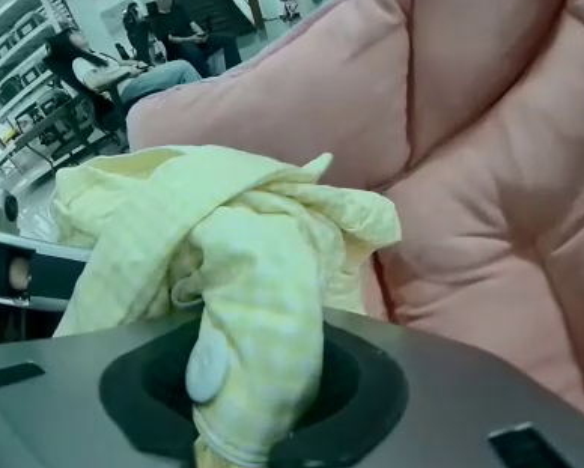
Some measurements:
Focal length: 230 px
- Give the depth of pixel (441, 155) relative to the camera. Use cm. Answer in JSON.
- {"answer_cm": 19.4}
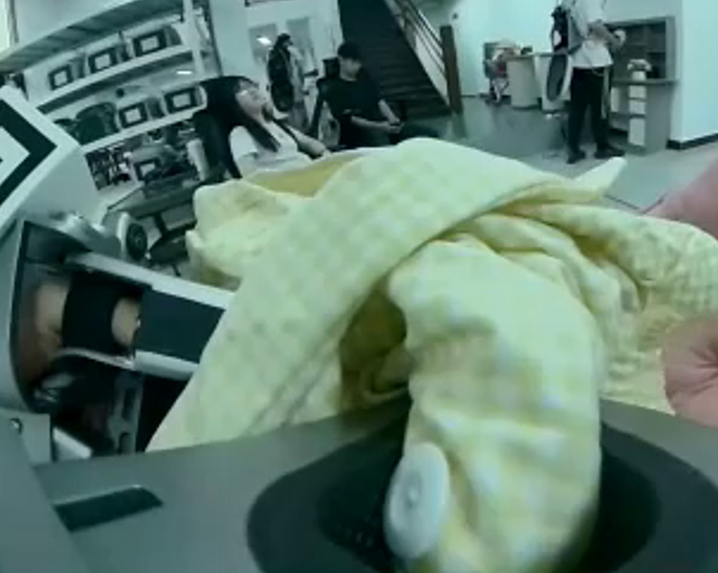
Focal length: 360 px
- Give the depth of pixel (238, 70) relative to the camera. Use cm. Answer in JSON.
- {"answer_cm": 268.5}
